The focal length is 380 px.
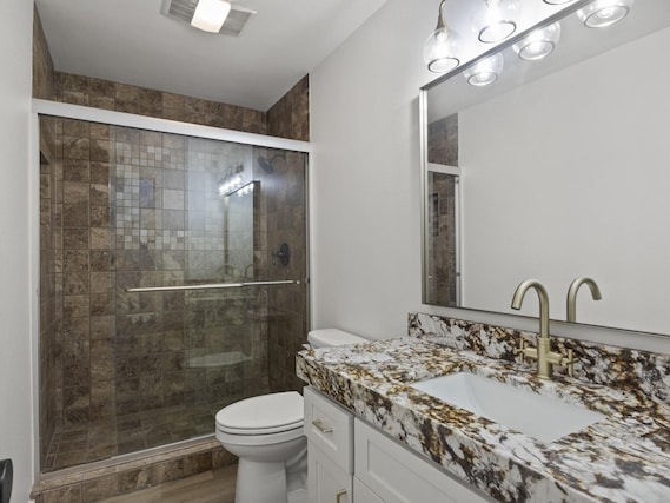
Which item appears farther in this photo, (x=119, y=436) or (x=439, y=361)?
(x=119, y=436)

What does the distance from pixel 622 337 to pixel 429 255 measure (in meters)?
0.73

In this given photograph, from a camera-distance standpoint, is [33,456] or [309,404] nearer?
[309,404]

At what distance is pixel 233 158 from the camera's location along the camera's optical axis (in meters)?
2.37

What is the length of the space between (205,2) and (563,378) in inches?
84.3

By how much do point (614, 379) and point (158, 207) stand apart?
7.06 ft

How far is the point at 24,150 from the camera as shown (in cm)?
162

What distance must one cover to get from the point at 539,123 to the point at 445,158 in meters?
0.38

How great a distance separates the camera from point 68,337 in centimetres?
242

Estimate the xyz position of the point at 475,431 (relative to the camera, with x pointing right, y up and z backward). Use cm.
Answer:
(27, -35, -74)

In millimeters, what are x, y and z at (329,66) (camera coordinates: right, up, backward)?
(-39, 1162, -2398)

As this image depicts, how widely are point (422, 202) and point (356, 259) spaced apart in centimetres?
62

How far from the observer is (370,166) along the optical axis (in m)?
2.02

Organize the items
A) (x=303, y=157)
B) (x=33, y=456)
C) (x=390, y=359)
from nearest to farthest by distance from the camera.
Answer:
(x=390, y=359) → (x=33, y=456) → (x=303, y=157)

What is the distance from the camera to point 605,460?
25.5 inches

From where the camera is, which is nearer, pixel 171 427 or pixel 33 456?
pixel 33 456

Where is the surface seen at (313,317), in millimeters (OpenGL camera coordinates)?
(-147, -450, -2602)

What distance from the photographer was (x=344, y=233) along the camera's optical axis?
7.42 feet

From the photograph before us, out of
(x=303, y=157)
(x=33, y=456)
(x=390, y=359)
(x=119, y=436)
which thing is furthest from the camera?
(x=303, y=157)

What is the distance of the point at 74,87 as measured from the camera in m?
2.63

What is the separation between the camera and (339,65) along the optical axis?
2.28 meters

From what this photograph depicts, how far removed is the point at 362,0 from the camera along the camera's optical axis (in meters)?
1.89

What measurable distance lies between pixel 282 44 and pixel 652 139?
1.97m
